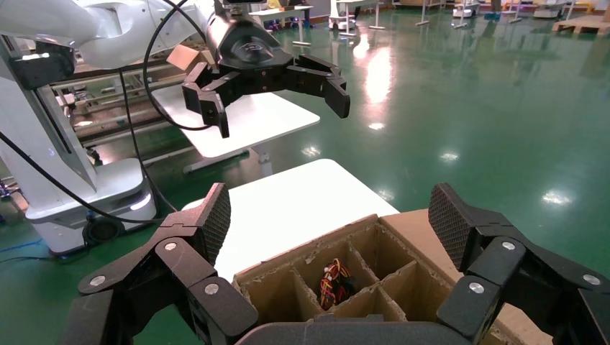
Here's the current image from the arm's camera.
Give the 3D distance separating the spot at pixel [398, 111] and the spot at pixel [219, 144].
Answer: Approximately 7 ft.
Which sits further from the lens, the spot at pixel [421, 213] or the spot at pixel [439, 108]?
Answer: The spot at pixel [439, 108] is further away.
Work out how far the spot at pixel [231, 262] is from the camera's viewpoint.
Answer: Its depth is about 3 ft.
Quick one: the spot at pixel [398, 111] or the spot at pixel [565, 154], which is farther out from the camera?
Answer: Probably the spot at pixel [398, 111].
Looking at this photo, what's the depth of the spot at pixel [385, 189]?
Answer: 7 ft.
